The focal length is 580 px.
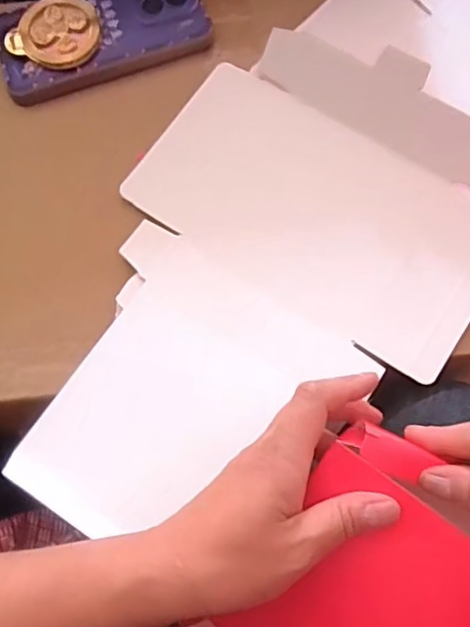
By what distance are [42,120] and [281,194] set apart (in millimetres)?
178

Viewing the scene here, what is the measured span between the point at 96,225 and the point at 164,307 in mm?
80

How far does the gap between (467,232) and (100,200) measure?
243 millimetres

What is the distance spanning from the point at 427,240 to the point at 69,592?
11.55 inches

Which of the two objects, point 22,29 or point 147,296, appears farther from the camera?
point 22,29

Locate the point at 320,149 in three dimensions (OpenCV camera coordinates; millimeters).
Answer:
(59, -113, 407)

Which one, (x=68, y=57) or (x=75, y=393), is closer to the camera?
(x=75, y=393)

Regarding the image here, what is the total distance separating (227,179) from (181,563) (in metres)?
0.251

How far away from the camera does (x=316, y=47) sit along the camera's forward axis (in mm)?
390

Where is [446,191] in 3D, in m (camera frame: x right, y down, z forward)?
(0.140, -0.080, 0.390)

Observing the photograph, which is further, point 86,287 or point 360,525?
point 86,287

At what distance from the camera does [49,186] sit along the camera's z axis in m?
0.402

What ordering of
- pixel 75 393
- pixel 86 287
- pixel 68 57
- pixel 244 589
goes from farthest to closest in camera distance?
1. pixel 68 57
2. pixel 86 287
3. pixel 75 393
4. pixel 244 589

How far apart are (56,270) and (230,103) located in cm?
16.8

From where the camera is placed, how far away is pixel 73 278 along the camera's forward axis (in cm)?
38.1

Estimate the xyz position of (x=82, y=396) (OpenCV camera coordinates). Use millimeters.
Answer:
(-91, 49, 342)

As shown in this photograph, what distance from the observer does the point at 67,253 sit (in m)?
0.386

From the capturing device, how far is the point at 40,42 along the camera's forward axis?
0.416m

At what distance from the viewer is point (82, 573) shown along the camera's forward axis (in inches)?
9.73

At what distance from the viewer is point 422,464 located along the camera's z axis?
28.1 cm

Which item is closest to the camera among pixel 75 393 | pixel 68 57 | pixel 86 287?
pixel 75 393

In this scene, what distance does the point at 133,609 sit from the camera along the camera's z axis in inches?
9.50

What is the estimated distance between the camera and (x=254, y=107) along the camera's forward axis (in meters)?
0.412
